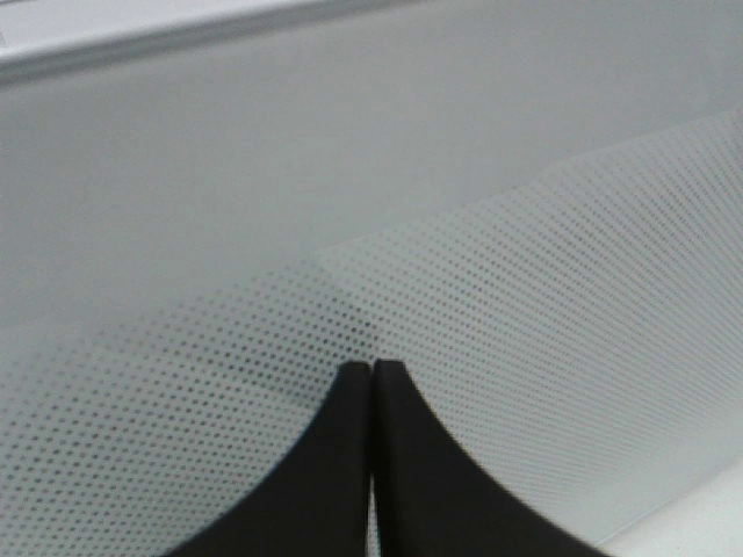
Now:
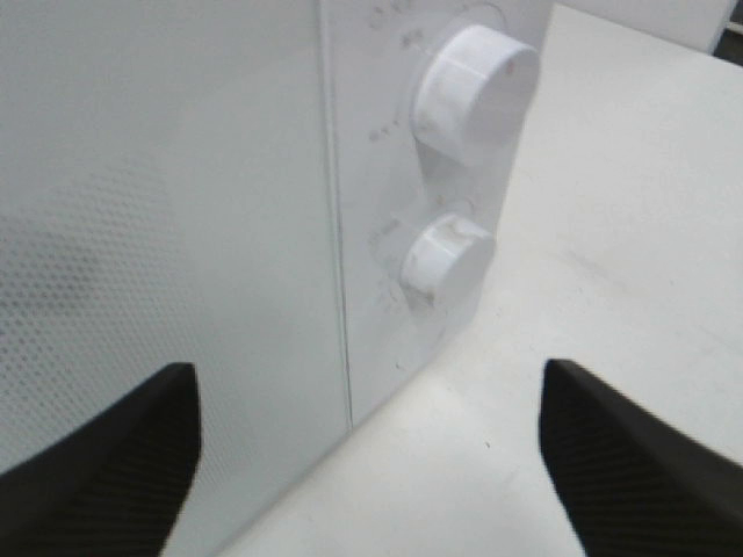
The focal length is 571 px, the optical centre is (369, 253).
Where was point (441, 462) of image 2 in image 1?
out of view
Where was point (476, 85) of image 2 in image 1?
out of view
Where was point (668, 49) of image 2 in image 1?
out of view
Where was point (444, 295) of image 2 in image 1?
out of view
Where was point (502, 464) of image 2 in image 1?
out of view
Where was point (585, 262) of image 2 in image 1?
out of view
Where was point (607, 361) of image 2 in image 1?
out of view
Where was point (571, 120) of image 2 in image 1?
out of view
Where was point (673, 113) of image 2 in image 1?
out of view
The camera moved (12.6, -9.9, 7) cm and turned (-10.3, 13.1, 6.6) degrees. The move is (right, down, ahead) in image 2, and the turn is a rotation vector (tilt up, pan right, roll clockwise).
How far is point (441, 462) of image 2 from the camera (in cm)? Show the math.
In image 1: out of view, so can't triangulate
Depth ≈ 31.5 cm
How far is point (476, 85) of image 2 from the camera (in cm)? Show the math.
In image 1: out of view, so can't triangulate
Depth ≈ 18.9 cm
